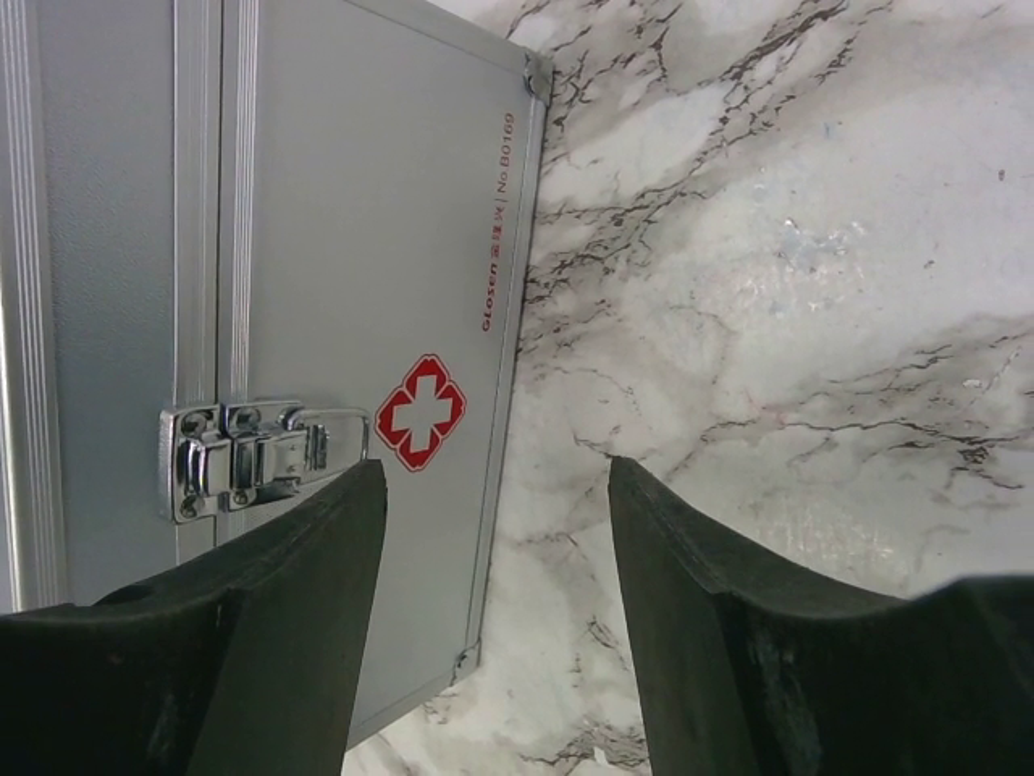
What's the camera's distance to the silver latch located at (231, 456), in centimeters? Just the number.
15.7
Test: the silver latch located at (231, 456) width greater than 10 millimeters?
Yes.
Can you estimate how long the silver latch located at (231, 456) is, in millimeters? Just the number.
57
